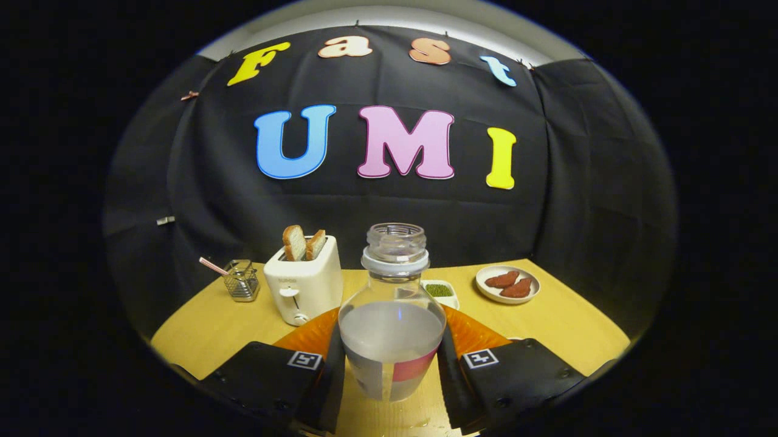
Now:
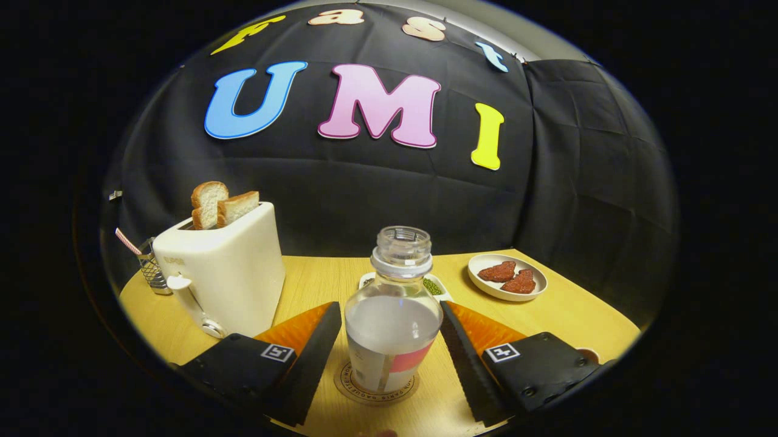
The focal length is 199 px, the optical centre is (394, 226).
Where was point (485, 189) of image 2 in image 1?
[502, 207]
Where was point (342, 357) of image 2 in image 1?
hidden
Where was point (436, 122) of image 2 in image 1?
[453, 153]
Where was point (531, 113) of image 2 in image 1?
[544, 125]
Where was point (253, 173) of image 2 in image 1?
[308, 207]
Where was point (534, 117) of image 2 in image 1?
[547, 129]
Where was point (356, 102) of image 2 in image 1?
[384, 144]
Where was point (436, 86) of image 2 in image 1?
[450, 119]
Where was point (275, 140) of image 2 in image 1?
[323, 181]
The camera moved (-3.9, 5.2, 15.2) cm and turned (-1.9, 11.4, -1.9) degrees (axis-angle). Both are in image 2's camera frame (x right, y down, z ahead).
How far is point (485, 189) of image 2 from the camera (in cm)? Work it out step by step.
Match in image 1: (502, 207)
Lens distortion: too large to triangulate
Depth ≈ 67.6 cm
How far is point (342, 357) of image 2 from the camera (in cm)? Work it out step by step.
Match in image 1: hidden, so can't triangulate
Depth ≈ 17.1 cm
